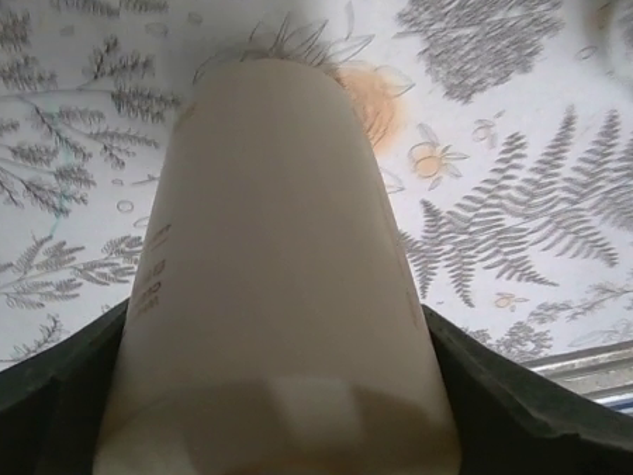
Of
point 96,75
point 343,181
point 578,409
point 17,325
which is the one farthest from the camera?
point 17,325

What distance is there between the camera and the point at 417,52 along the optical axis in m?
0.197

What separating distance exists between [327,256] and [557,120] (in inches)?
6.20

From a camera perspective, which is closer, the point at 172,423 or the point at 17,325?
the point at 172,423

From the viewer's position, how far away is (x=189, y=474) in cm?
9.1

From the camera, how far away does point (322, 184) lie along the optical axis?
0.410 ft

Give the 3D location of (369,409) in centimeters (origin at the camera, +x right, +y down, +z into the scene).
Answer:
(0.8, 2.7, 8.7)

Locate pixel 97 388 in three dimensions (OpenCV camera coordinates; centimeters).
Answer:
(-4.2, 2.9, 10.3)

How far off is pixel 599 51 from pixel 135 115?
172 mm

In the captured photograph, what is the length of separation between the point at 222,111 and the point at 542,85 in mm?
126

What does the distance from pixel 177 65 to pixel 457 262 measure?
0.156 metres

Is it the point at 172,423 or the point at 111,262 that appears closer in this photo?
the point at 172,423

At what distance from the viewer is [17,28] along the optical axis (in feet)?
0.569

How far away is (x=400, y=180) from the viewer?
23.1cm

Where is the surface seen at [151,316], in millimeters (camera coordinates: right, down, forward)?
(-31, 15, 102)

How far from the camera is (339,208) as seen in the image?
12.1cm

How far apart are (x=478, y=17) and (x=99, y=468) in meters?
0.179

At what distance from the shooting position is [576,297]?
11.47 inches

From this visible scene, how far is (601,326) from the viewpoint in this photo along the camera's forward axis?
1.020 ft

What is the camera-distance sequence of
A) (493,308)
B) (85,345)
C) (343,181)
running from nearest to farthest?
(85,345) < (343,181) < (493,308)

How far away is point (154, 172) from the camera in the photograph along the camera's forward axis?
213 millimetres

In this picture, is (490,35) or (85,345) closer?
(85,345)
